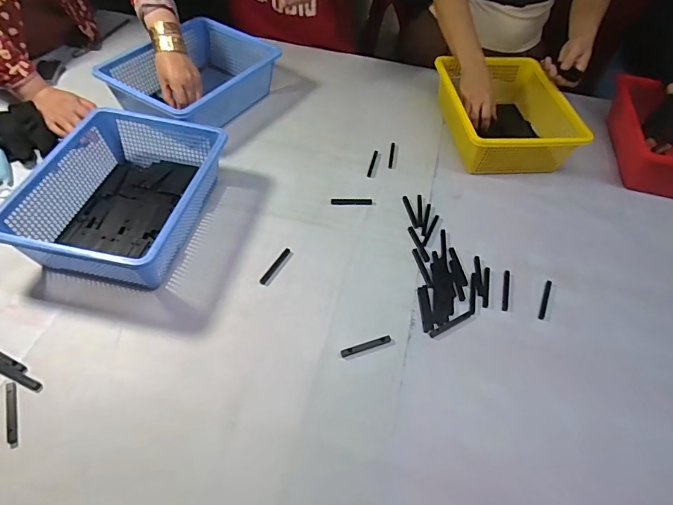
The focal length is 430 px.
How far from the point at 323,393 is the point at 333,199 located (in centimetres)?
36.0

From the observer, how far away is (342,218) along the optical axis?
767 millimetres

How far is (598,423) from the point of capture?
58.2 cm

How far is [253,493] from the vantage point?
1.621ft

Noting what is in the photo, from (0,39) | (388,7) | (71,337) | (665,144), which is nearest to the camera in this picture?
(71,337)

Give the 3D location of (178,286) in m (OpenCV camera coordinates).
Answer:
(-0.241, 0.052, 0.657)

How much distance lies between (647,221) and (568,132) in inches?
9.20

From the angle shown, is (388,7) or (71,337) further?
(388,7)

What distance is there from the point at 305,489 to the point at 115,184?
0.588 m

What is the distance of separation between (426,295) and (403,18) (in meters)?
1.419

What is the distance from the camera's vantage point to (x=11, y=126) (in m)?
0.811

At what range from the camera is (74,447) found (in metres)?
0.505

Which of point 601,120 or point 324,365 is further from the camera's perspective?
point 601,120

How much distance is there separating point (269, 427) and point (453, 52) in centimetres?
82.6

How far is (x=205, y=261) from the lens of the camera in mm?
692

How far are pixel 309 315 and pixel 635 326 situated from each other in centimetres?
56.3

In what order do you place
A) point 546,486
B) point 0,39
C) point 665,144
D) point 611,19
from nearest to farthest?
point 546,486 < point 0,39 < point 665,144 < point 611,19

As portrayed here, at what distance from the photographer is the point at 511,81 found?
1.023 metres

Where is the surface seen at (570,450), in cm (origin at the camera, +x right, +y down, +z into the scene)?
(30.6, 26.0, 55.5)

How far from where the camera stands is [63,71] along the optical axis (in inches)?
40.23

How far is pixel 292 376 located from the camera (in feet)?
1.915

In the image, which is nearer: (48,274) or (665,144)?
(48,274)

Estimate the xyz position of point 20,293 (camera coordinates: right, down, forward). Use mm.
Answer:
(-467, 60, 641)
